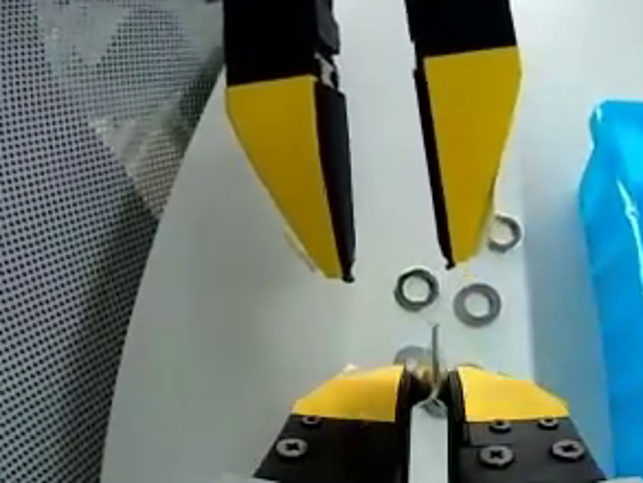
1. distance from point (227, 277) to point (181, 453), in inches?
Straight line: 3.3 inches.
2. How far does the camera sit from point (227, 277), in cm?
Approximately 21.2 centimetres.
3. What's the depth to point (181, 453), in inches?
That's 6.9 inches.
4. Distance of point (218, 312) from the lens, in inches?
8.0 inches or so.
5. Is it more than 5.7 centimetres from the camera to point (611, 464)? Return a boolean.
true
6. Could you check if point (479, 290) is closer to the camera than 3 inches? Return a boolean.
false
